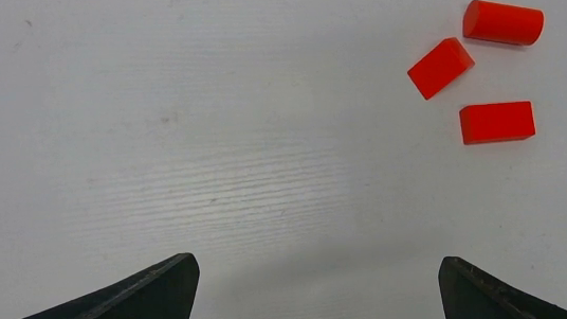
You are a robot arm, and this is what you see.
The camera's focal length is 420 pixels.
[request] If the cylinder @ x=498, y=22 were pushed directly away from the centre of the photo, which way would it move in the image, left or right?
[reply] right
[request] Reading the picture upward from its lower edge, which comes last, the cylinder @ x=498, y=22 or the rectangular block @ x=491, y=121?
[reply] the cylinder
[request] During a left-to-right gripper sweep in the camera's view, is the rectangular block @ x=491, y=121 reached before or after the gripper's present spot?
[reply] after
